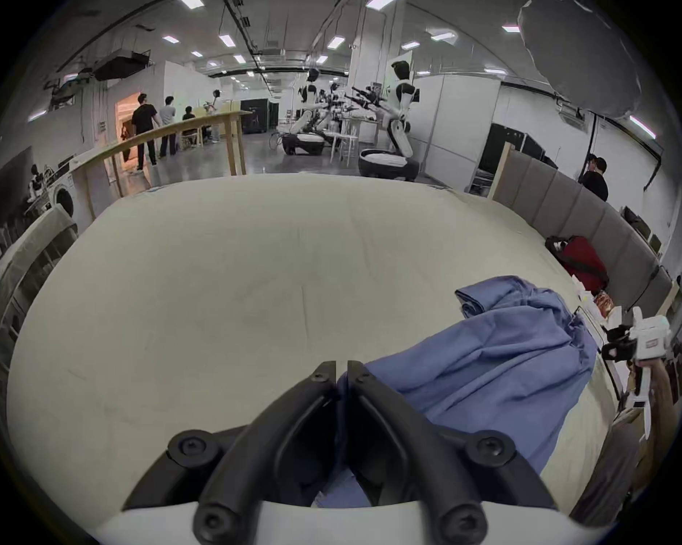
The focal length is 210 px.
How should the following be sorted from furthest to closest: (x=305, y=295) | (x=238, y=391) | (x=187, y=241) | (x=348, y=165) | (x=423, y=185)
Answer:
(x=348, y=165) → (x=423, y=185) → (x=187, y=241) → (x=305, y=295) → (x=238, y=391)

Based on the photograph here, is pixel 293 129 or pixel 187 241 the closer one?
pixel 187 241

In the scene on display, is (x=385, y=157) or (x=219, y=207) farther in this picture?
(x=385, y=157)

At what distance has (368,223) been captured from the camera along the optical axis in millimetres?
462

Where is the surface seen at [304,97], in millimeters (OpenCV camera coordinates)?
(-564, -2769, 2451)

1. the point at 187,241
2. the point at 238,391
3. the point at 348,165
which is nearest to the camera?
the point at 238,391

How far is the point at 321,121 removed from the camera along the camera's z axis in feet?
12.312

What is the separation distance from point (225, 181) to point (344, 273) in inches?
24.73

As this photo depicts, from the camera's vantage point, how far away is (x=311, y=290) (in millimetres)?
287

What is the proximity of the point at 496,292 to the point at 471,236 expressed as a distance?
0.273m

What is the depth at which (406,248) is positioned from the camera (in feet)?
1.317

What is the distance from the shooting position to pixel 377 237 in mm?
417

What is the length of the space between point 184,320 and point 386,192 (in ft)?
2.216

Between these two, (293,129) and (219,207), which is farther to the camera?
(293,129)

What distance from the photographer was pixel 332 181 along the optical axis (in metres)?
0.692

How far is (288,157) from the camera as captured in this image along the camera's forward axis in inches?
120.73

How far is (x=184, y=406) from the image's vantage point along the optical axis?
0.459 feet

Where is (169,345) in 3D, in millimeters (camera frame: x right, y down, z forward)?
(-209, 89, 185)

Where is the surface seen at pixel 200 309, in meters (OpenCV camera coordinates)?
(-0.188, 0.050, 0.233)

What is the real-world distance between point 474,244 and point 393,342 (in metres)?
0.406

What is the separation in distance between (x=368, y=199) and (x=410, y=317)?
0.427 metres

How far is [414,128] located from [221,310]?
395.2 cm

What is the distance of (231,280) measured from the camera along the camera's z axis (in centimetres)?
28.2
